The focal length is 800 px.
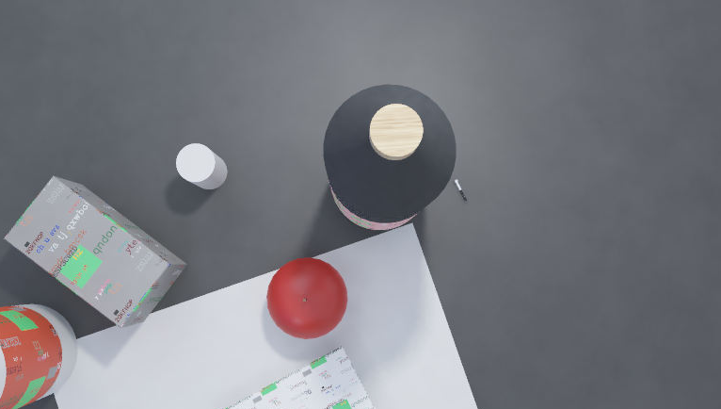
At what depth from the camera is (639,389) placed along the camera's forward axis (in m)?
0.750

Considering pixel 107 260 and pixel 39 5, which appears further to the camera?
pixel 39 5

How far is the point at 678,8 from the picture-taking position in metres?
0.779

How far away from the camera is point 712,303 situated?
0.757m

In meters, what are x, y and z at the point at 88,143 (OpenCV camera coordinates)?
(-0.258, -0.057, 0.762)

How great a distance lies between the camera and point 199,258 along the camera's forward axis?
755mm

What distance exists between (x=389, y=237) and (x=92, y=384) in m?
0.307

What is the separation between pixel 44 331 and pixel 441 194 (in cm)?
37.3

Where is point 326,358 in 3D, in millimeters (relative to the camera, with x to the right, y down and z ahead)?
(-31, 141, 734)

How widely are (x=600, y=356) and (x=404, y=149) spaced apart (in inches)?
15.78

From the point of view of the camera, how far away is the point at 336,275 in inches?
27.85

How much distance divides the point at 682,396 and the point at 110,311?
0.525m

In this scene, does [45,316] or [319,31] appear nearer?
[45,316]

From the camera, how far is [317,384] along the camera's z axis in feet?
2.403

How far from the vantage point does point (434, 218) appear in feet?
2.495

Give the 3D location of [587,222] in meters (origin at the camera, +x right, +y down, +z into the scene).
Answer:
(0.216, 0.017, 0.762)

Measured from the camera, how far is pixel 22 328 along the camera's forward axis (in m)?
0.648

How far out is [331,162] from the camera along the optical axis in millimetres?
520

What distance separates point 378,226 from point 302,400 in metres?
0.189

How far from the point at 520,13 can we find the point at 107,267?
0.448 m
